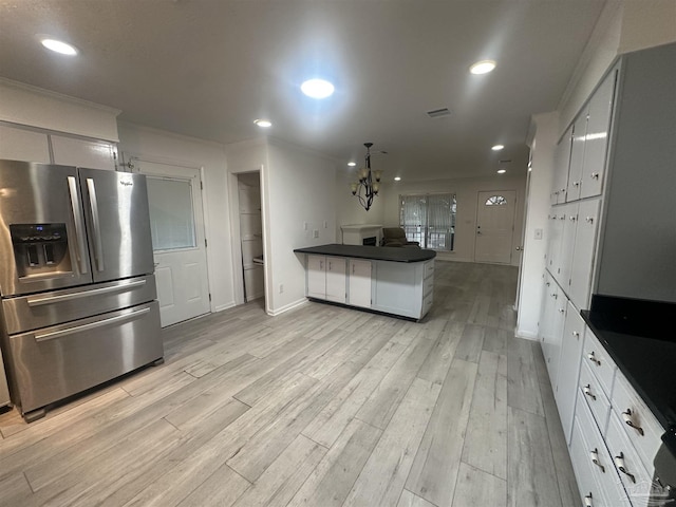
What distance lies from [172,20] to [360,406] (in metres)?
2.68

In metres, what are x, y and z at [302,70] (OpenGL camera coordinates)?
(-0.25, 1.29, -1.90)

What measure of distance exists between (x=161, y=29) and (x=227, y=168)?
2652 millimetres

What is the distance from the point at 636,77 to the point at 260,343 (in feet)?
11.1

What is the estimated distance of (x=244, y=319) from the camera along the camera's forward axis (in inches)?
148

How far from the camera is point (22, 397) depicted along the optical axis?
1892mm

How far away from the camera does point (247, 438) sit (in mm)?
1763

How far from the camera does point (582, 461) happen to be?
1.33 metres

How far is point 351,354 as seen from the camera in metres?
2.81

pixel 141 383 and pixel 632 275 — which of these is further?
pixel 141 383

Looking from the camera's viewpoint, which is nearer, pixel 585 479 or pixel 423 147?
pixel 585 479

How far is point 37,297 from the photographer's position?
6.32 ft

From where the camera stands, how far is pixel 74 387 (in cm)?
209

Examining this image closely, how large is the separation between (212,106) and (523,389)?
3675 mm

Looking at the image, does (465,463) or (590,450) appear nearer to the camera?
(590,450)

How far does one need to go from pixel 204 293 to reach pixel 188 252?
632 millimetres

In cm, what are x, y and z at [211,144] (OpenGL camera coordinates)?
(-178, 154, -380)

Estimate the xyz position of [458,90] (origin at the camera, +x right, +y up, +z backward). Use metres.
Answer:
(0.99, 1.33, -2.20)

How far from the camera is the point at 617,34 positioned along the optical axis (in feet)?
4.16

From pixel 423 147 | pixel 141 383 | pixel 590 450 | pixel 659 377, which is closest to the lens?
pixel 659 377

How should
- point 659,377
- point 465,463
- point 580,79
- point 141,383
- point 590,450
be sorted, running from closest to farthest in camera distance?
point 659,377
point 590,450
point 465,463
point 580,79
point 141,383

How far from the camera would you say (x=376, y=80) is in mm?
2045

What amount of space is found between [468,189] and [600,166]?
22.6 ft
